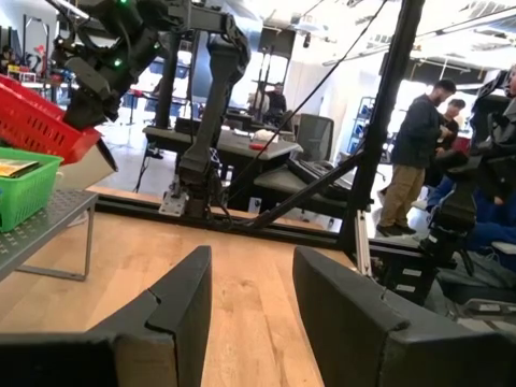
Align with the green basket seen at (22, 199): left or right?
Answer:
left
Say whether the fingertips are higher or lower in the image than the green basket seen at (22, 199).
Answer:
lower
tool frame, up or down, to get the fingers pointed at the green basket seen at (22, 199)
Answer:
down
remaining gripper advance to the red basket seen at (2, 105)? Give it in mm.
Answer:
343mm
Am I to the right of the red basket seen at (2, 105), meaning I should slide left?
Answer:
yes
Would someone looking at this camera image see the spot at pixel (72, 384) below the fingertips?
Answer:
yes
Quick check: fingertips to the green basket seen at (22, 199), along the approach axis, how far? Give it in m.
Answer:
0.216m
